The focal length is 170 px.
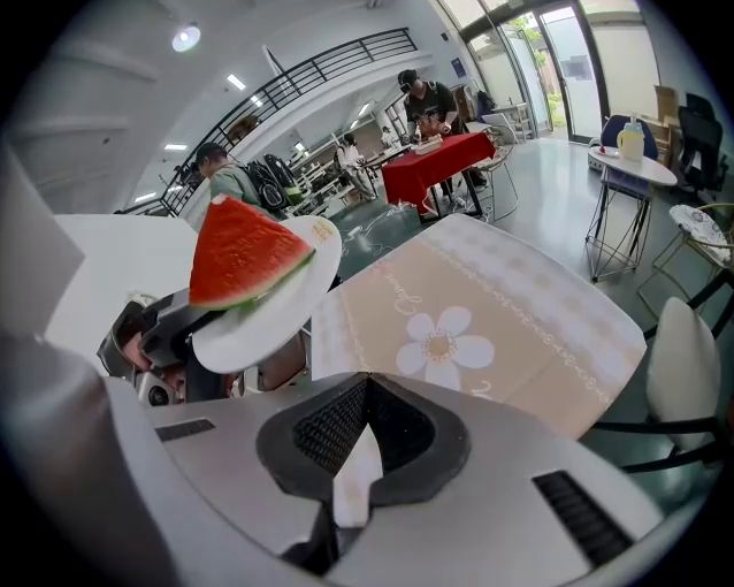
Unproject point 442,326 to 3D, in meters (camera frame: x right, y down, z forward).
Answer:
(0.150, 0.066, 0.330)

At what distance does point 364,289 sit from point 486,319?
34.3 cm

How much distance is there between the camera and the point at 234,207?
0.284 feet

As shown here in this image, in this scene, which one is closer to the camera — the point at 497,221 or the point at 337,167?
the point at 497,221

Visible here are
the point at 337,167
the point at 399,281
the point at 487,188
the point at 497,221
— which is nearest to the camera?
the point at 399,281

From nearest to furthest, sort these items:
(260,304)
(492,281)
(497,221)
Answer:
(260,304)
(492,281)
(497,221)

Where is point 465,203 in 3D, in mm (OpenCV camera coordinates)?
(1047, -955, 1574)

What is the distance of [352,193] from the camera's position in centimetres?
415.1

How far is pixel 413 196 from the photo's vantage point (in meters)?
1.178

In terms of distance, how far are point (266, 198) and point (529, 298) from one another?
1.313m

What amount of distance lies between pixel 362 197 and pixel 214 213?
14.154 ft

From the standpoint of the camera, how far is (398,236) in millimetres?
1923

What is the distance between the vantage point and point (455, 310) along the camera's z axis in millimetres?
335

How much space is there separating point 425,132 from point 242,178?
1.401m

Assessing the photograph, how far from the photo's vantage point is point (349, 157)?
2.894 meters

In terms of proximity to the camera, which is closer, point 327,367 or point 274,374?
point 327,367

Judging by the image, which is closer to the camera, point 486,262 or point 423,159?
point 486,262

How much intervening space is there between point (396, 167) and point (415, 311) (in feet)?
4.256

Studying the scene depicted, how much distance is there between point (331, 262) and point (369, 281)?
0.431 meters

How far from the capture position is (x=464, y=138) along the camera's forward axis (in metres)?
0.893

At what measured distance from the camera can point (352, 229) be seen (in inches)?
112.21

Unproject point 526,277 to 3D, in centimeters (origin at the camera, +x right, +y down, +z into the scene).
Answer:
(32.4, -2.9, 28.0)

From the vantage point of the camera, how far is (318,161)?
3.669 meters
